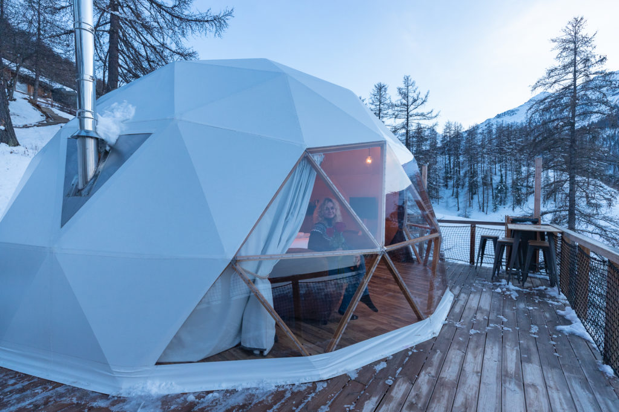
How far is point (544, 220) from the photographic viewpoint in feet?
55.5

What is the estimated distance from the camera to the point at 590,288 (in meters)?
4.42

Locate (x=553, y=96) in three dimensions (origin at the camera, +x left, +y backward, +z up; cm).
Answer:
(-1068, -1229, 480)

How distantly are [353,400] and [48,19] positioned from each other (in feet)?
40.7

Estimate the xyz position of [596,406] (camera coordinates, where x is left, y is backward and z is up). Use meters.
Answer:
(-2.49, -2.43, -1.74)

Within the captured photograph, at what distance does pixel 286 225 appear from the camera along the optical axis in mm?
3453

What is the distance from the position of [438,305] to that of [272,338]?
9.53 feet

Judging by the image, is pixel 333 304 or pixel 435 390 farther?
pixel 333 304

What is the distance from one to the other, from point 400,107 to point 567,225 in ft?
45.8

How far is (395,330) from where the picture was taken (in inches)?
144

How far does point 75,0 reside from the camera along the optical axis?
10.7ft

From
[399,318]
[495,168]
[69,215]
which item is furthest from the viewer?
[495,168]

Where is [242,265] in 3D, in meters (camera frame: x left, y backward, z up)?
(0.72, -3.03, -0.64)

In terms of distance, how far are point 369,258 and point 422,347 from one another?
4.27ft

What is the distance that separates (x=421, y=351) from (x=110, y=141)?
4.67 metres

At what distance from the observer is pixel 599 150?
37.8 ft

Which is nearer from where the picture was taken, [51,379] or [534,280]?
[51,379]

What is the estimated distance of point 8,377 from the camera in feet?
9.55

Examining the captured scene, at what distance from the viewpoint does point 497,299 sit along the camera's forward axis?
523 centimetres

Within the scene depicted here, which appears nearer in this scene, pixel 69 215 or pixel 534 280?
pixel 69 215

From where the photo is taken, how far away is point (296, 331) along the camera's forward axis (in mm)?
3186

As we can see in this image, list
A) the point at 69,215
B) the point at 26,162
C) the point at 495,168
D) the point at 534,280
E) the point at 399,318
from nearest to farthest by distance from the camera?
the point at 69,215 < the point at 399,318 < the point at 534,280 < the point at 26,162 < the point at 495,168

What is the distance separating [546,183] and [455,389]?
534 inches
